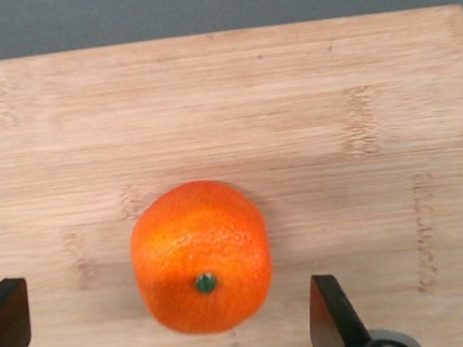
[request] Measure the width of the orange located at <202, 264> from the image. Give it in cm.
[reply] 6.1 cm
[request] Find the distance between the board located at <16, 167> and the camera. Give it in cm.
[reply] 25.5 cm
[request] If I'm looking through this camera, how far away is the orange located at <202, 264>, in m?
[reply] 0.206 m
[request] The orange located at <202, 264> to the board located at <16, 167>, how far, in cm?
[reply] 11.6 cm
